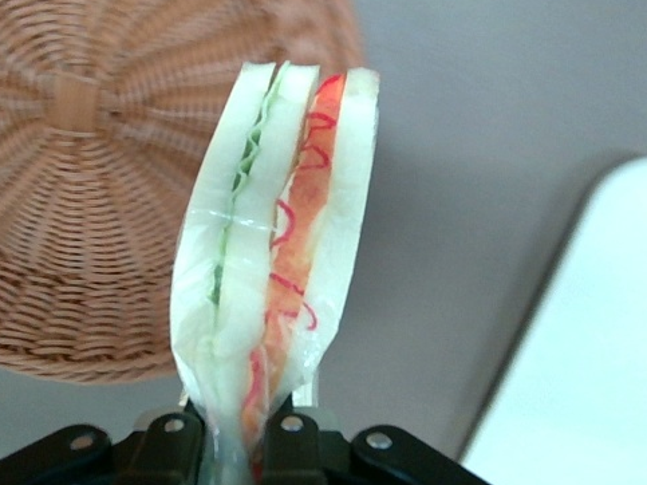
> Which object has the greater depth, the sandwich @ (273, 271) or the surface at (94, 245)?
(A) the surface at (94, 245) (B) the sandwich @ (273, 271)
(A)
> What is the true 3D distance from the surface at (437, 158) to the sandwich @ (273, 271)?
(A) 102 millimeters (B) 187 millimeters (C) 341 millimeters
(B)
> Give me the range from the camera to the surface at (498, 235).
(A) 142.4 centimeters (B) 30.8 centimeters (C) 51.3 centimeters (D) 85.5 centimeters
(B)
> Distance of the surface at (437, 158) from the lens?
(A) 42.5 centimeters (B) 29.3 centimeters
(B)
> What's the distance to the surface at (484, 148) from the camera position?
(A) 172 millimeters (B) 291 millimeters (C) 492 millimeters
(B)
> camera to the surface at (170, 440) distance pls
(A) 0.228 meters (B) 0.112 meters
(B)
